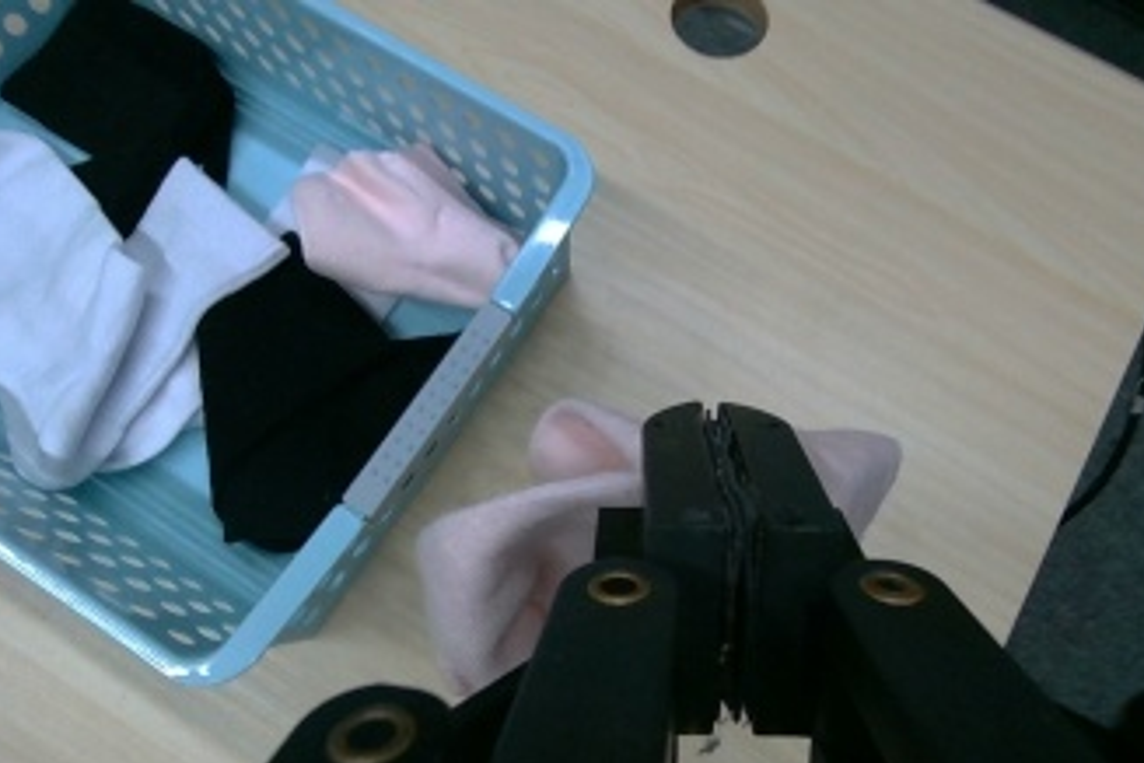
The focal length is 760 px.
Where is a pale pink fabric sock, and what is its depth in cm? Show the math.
Location: (400, 236)
Opposite edges: (290, 202), (508, 235)
Span in the image = √((508 − 290)² + (235 − 202)²) = 220 px
True span ≈ 8.1 cm
Distance from the camera = focal length × true span ÷ span in the image = 760 × 8.1 ÷ 220 = 28.0 cm
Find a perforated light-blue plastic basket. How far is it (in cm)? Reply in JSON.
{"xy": [197, 600], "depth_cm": 26.7}
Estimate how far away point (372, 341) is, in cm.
31.2
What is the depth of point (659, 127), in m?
0.36
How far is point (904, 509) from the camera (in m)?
0.32
